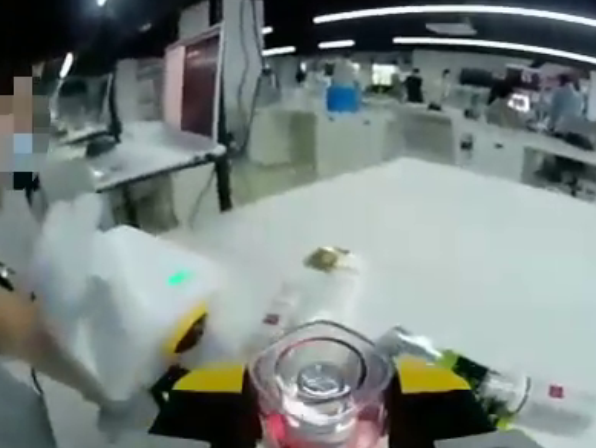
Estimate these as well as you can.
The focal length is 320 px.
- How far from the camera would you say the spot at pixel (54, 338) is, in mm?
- 97 mm
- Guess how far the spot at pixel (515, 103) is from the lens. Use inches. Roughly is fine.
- 127 in
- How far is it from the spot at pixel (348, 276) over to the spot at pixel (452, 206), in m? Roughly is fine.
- 0.41 m
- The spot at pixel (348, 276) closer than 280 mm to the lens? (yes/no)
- no
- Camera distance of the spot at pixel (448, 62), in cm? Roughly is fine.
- 390 cm
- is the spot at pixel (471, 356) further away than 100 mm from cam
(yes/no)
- yes
